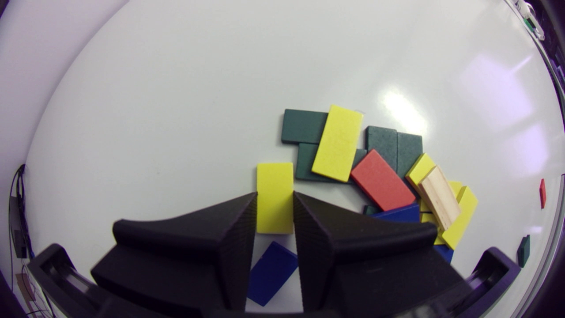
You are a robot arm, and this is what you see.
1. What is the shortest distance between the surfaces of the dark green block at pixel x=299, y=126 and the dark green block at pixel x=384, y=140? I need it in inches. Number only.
1.0
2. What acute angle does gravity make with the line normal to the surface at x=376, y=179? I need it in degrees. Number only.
3
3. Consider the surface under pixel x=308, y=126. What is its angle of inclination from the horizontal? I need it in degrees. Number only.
1
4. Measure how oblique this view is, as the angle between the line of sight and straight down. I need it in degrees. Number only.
11
